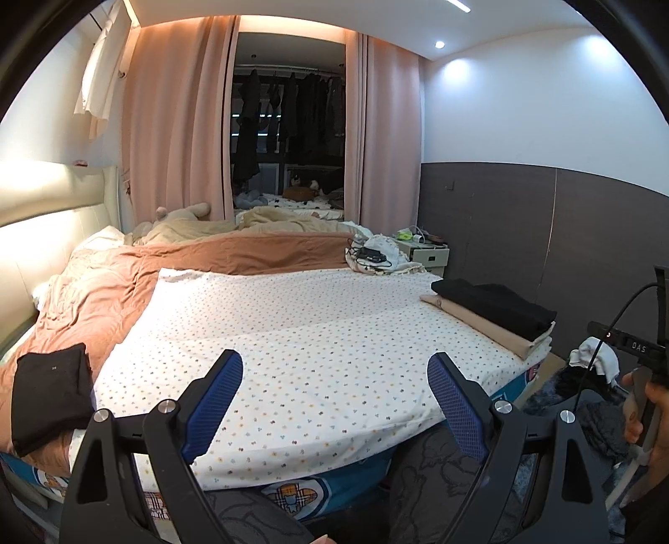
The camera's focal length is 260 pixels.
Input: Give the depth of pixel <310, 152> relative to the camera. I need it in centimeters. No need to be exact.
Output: 223 centimeters, roughly.
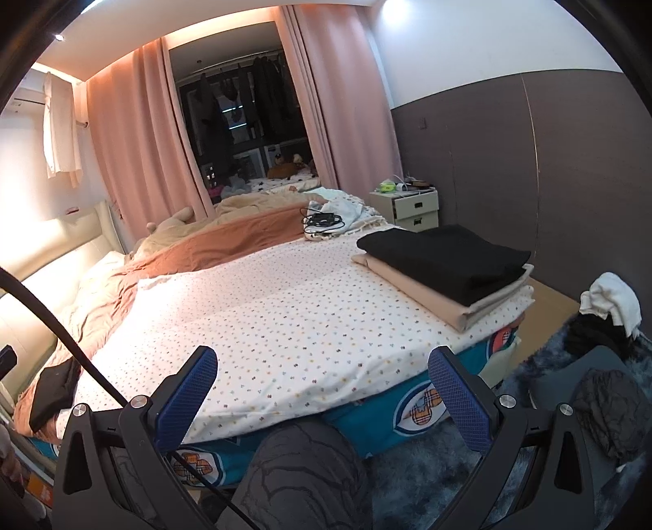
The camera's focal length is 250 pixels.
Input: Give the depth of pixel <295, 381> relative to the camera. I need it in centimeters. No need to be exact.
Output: 35 centimeters, roughly.
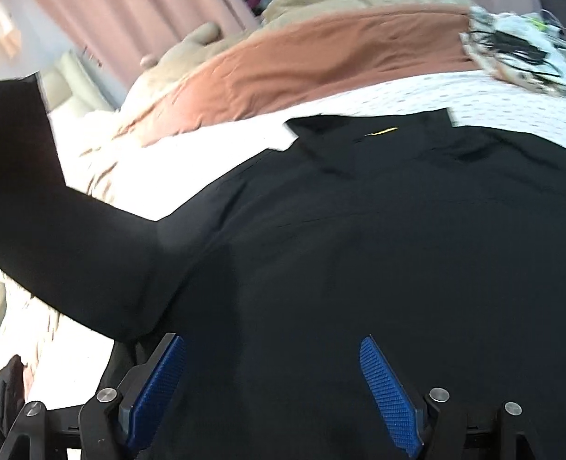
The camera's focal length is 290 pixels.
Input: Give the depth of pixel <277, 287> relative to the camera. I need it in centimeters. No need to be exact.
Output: 23 centimeters, roughly.
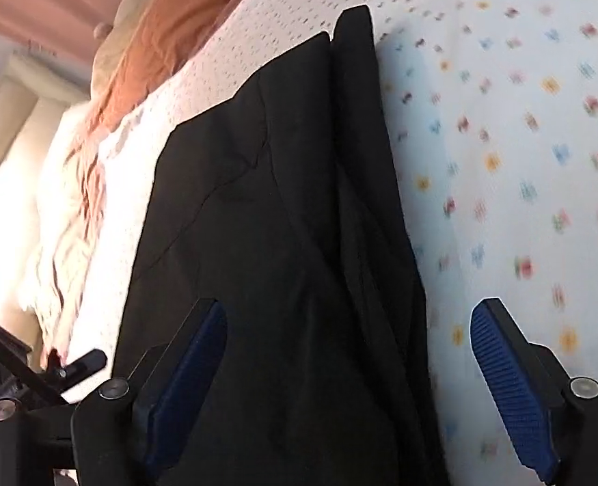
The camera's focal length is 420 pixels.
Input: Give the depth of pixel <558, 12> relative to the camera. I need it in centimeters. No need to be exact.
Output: 19 centimeters, roughly.
